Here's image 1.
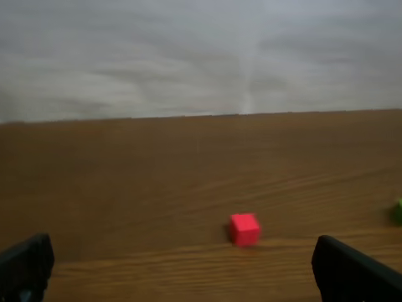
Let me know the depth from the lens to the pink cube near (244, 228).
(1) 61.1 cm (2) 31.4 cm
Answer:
2
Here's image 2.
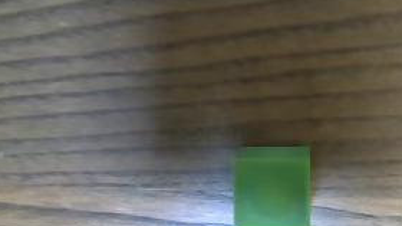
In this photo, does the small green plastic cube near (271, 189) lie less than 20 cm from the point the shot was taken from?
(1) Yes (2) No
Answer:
1
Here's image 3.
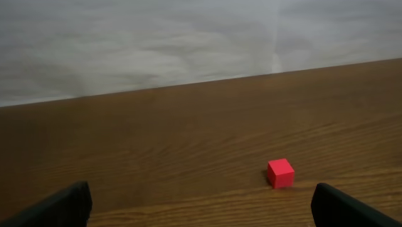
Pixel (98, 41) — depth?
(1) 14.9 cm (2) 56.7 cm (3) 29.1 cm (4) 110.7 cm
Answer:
2
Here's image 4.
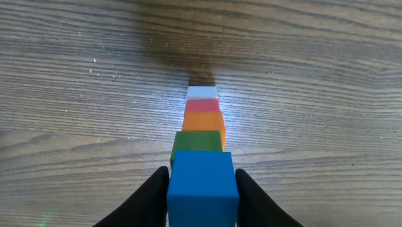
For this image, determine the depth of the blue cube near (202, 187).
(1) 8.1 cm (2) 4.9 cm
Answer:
1
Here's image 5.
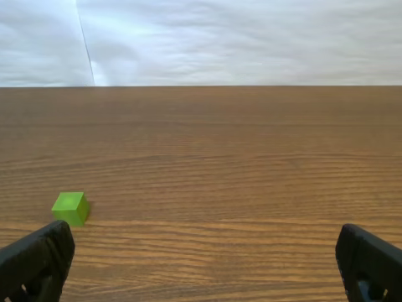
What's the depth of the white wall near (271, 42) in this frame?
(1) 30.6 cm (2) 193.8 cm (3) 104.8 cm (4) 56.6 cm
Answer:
4
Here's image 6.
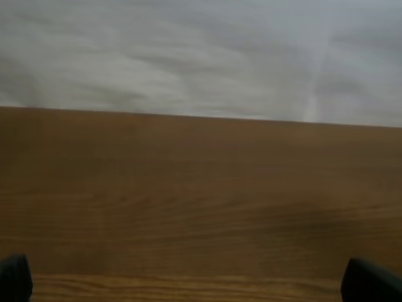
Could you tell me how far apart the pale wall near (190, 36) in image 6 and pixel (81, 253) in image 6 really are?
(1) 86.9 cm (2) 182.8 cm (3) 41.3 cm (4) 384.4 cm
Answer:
3
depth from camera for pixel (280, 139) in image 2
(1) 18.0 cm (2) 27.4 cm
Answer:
1
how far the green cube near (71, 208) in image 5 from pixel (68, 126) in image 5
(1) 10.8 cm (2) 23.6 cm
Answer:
2
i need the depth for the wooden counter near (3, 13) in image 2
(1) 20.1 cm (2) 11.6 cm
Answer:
1
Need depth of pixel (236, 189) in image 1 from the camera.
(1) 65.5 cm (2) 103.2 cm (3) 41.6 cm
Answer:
3
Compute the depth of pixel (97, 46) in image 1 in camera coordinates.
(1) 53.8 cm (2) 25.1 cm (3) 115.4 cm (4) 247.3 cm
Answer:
1
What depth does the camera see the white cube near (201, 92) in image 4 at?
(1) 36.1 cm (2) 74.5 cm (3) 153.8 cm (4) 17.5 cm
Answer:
4
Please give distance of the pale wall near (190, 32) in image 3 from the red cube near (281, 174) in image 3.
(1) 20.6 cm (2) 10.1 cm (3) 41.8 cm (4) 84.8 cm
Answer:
3
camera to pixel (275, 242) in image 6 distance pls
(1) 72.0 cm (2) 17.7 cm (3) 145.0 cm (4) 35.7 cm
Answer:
4
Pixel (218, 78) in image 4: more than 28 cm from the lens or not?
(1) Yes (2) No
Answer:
2
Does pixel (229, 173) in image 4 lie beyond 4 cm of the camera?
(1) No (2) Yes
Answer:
2
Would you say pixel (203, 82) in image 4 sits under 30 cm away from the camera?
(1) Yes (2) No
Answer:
1
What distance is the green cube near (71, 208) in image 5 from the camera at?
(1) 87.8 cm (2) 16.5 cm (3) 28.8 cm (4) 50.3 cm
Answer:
3
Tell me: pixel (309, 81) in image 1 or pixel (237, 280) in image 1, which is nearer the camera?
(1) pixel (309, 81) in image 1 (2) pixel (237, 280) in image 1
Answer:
2
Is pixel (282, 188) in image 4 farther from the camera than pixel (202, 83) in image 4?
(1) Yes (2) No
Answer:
1
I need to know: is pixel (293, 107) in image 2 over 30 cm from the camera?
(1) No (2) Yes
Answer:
1
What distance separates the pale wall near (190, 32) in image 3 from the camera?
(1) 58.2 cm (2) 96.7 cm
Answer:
1
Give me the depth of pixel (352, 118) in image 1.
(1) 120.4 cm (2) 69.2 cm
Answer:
2
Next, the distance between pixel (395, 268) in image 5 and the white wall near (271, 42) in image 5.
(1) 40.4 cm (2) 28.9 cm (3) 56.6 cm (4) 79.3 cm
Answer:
3
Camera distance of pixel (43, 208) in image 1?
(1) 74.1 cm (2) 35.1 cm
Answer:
2
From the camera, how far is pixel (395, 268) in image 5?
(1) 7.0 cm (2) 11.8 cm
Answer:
1
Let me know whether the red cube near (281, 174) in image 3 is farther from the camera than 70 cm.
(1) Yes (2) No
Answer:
2
